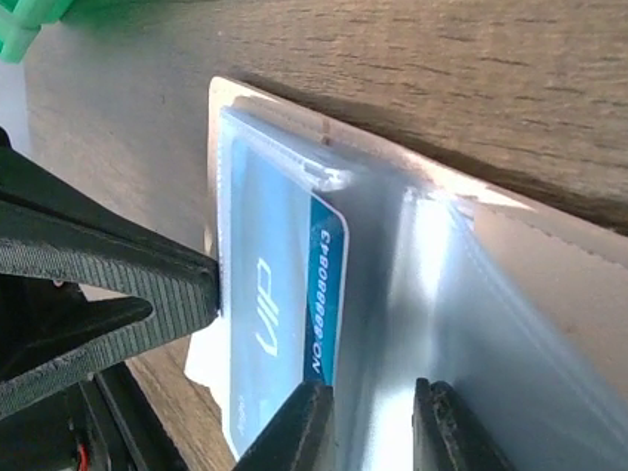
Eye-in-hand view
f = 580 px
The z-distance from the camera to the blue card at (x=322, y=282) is 113 mm.
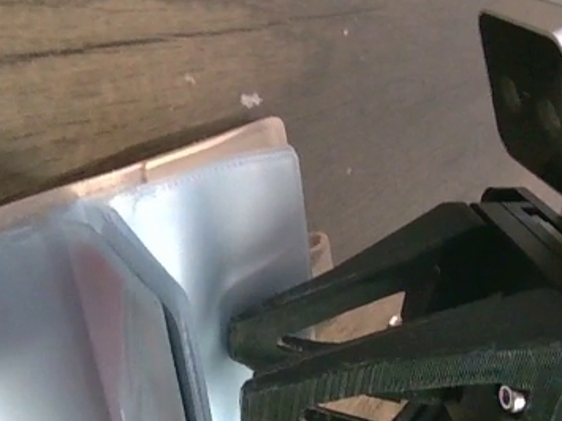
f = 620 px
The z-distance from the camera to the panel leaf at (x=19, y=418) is 124 mm.
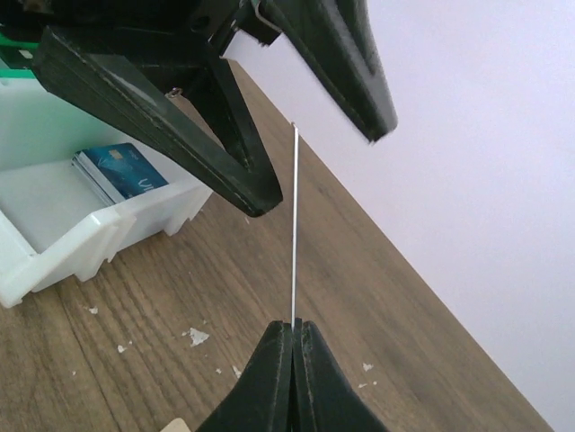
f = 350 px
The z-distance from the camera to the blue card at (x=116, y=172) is 301 mm.
